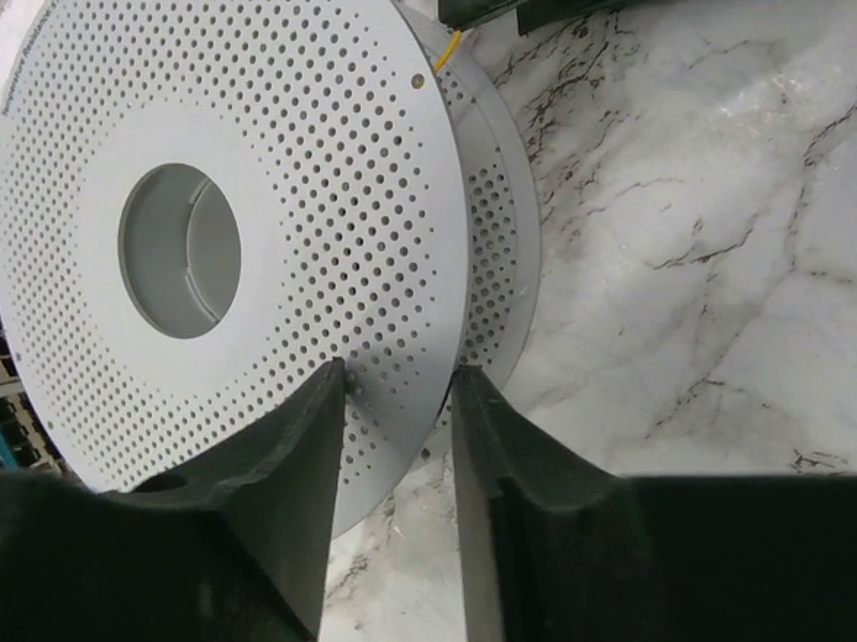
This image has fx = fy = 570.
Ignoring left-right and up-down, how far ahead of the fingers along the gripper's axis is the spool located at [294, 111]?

about 5.6 cm

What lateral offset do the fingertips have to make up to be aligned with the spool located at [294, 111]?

2.9 cm to the left

